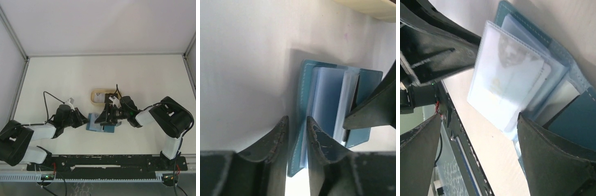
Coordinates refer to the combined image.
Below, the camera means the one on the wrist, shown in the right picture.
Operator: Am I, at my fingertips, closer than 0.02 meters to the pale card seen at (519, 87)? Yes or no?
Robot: No
